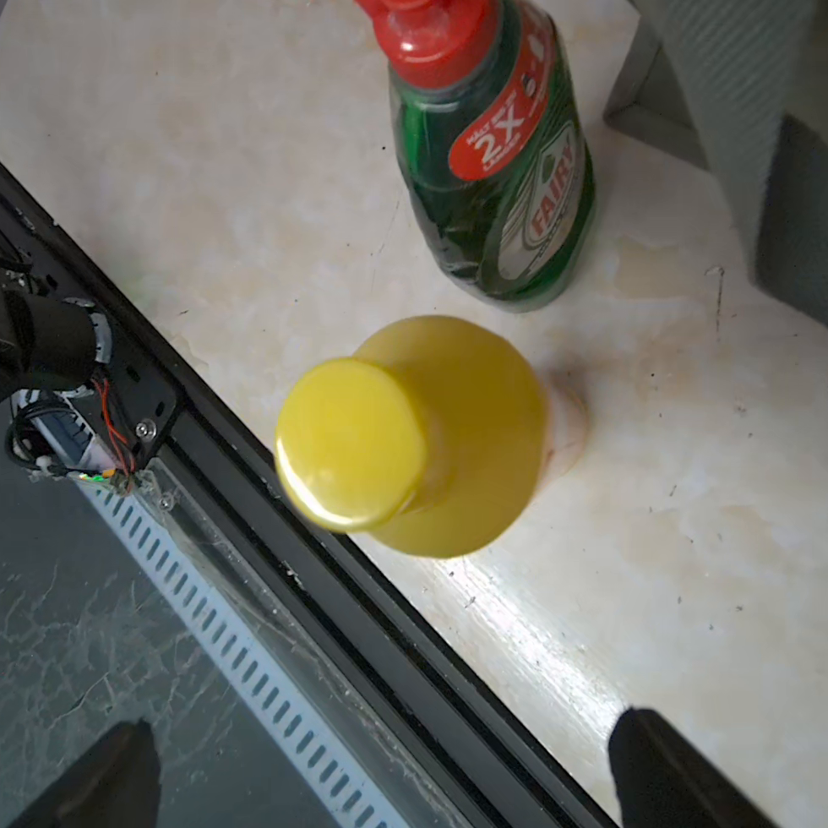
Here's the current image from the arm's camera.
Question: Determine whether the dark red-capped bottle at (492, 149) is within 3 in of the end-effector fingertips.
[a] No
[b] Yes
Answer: [a] No

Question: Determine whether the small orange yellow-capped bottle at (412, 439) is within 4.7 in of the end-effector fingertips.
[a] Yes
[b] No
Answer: [a] Yes

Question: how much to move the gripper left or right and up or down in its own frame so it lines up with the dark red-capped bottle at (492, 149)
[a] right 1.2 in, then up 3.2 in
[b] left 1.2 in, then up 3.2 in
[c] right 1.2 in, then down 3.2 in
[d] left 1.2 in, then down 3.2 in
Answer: [a] right 1.2 in, then up 3.2 in

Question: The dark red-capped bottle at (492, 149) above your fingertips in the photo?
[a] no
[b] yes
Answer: [b] yes

